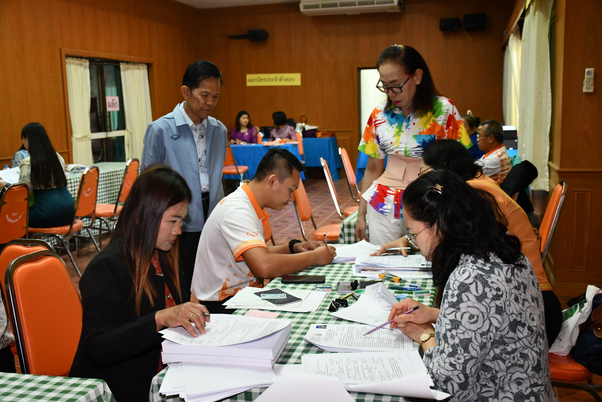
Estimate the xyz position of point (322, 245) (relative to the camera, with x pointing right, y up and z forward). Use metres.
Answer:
(0.10, -0.20, 2.36)

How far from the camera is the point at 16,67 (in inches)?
248

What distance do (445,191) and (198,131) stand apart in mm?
1922

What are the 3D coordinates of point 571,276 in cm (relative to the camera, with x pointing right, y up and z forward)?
(203, -57, 390)

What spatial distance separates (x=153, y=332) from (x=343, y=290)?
0.70 meters

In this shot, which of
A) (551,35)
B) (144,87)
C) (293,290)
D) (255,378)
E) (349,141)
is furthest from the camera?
(349,141)

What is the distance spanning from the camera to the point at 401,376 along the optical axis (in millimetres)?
1160

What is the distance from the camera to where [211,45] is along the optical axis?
10.8 meters

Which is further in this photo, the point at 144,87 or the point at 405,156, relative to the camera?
the point at 144,87

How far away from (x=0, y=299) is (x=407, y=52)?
1918mm

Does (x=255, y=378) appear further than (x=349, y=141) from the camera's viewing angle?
No

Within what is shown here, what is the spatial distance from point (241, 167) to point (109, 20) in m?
3.03

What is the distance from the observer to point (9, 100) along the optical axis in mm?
6219

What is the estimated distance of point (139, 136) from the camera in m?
8.62

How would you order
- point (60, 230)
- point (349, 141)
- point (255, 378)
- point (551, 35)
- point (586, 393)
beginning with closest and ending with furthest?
point (255, 378), point (586, 393), point (60, 230), point (551, 35), point (349, 141)

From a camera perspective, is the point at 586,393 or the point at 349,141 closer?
the point at 586,393

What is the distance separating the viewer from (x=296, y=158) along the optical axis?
87.4 inches

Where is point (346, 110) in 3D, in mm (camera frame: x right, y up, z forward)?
(912, 1801, 10312)

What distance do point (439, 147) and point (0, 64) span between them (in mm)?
5795

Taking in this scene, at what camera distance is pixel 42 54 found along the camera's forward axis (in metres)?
6.70

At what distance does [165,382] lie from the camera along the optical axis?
46.1 inches

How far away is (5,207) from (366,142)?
8.37ft

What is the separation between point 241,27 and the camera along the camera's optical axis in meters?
10.6
